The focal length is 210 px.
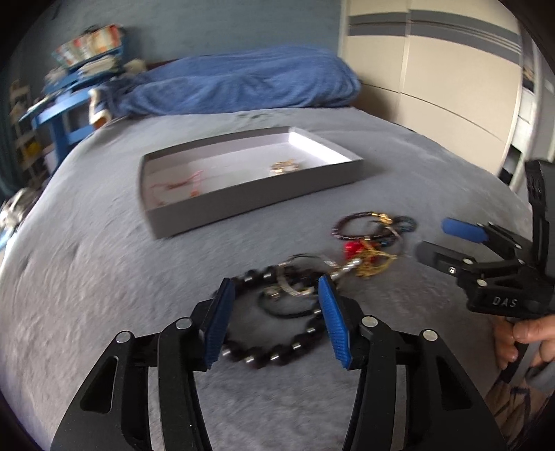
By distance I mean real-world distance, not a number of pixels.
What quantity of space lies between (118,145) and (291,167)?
512mm

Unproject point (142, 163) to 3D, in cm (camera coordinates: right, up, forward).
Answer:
(-19.8, 9.6, 25.9)

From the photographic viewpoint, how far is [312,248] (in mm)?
193

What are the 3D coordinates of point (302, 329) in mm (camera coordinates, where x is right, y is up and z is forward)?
(17, -68, 133)

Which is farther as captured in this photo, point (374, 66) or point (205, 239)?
point (374, 66)

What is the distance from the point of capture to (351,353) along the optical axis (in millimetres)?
62

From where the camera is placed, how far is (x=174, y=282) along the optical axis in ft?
0.511

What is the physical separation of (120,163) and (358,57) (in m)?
2.037

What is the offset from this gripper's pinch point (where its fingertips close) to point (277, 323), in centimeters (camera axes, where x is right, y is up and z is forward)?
(0.0, -2.9, 0.6)

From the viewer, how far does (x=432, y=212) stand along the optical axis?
25.5 centimetres

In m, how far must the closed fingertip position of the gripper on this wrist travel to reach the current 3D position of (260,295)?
0.029

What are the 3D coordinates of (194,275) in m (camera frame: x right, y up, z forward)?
(-0.068, -0.038, 0.163)

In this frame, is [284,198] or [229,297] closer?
[229,297]

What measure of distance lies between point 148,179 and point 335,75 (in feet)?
3.412

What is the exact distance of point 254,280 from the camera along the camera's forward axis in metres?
0.155

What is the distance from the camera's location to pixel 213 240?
0.642ft

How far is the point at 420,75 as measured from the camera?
2.999 ft

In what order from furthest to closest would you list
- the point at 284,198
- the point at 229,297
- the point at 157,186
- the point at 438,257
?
the point at 157,186 → the point at 284,198 → the point at 438,257 → the point at 229,297

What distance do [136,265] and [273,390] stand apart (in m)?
0.156

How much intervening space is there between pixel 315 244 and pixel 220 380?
0.140m

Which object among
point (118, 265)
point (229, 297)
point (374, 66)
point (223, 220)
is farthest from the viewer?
point (374, 66)

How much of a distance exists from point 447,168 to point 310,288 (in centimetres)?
54.9

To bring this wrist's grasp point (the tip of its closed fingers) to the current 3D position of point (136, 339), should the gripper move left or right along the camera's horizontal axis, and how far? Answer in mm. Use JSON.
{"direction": "left", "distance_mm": 57}

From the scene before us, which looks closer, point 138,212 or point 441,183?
point 138,212

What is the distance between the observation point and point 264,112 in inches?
28.40

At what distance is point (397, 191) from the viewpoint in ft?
0.963

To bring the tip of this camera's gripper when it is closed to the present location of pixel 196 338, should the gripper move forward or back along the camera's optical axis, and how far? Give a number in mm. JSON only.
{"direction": "back", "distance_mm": 62}
